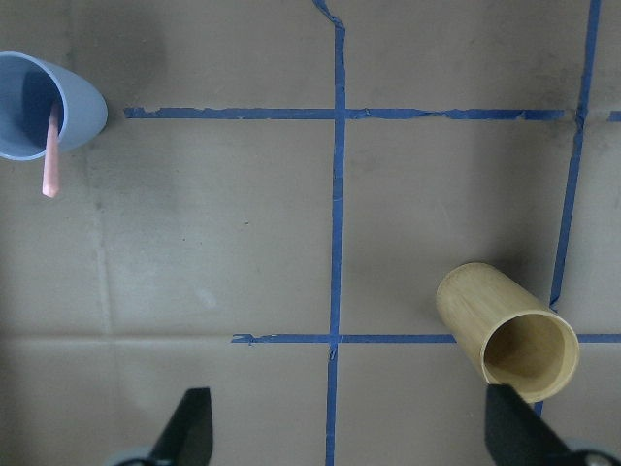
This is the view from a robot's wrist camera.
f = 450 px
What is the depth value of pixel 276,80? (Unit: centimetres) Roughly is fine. 43 centimetres
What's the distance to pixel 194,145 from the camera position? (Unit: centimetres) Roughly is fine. 44 centimetres
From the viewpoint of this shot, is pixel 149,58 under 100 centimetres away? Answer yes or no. yes
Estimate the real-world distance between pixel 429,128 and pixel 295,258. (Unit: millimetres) 187 millimetres
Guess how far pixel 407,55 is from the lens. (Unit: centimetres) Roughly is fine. 42 centimetres
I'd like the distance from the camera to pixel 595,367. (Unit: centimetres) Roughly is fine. 50 centimetres
